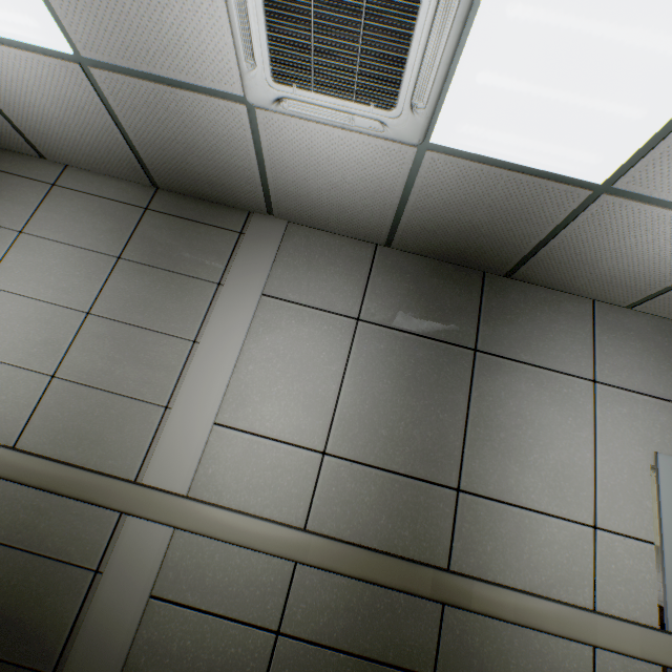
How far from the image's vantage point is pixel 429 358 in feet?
8.24

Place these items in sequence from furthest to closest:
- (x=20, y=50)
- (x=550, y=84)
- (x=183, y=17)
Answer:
(x=20, y=50) → (x=183, y=17) → (x=550, y=84)

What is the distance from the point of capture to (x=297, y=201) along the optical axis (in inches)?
100

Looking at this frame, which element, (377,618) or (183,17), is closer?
(183,17)

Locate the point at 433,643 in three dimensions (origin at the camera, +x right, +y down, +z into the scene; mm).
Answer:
(563, 1781, 1948)

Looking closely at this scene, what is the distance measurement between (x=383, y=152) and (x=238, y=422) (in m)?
1.93

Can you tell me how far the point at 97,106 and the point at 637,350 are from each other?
4.26 m

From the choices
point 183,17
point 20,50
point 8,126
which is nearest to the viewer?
point 183,17

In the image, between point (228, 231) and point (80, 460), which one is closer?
point (80, 460)

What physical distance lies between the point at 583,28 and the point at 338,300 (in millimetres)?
1856

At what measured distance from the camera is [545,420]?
2412 mm

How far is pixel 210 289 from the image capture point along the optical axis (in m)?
2.58

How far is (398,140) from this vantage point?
1828 mm

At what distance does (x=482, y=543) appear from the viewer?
2.13m

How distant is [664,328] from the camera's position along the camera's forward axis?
107 inches

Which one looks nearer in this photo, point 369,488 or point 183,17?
point 183,17

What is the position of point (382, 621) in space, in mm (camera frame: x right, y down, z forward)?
(274, 1670, 1969)

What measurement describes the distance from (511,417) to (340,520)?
1388 millimetres

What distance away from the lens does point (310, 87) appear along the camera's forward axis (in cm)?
167

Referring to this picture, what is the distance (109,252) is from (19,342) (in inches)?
34.6

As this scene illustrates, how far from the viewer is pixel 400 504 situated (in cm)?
218

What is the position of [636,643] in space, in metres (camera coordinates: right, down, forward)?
(1.76, 1.80, 1.96)

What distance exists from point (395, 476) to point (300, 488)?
63 centimetres
